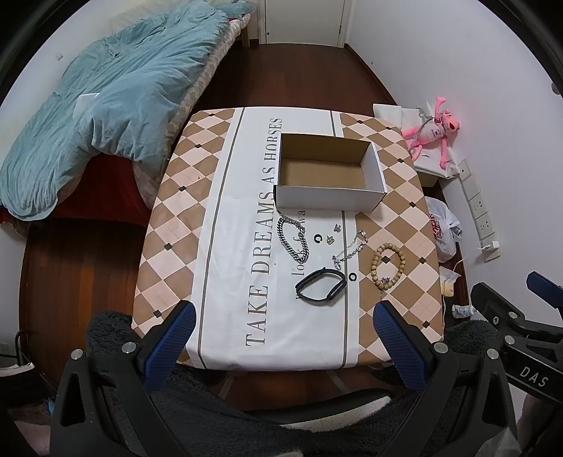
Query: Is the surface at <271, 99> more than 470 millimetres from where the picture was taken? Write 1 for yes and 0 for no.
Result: 1
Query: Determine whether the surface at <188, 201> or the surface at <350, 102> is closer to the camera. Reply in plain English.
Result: The surface at <188, 201>.
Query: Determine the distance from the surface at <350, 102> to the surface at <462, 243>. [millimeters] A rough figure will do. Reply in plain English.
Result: I get 1101 millimetres.
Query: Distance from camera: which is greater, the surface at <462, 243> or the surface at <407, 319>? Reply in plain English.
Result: The surface at <462, 243> sits farther back.
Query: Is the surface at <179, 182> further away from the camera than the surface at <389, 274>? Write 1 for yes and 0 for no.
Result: 1
